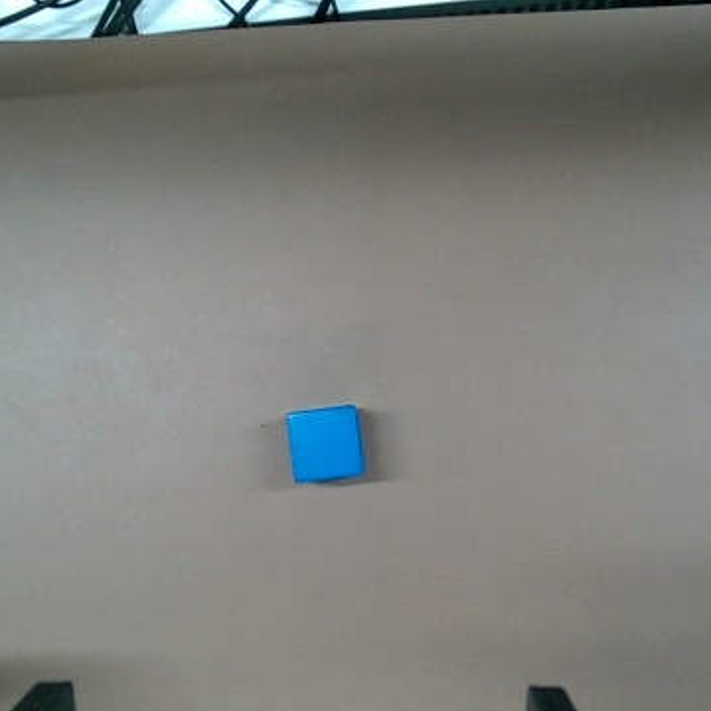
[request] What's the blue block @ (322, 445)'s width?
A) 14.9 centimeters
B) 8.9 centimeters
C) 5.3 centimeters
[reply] C
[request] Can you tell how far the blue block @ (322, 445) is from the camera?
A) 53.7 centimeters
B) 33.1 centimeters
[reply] A
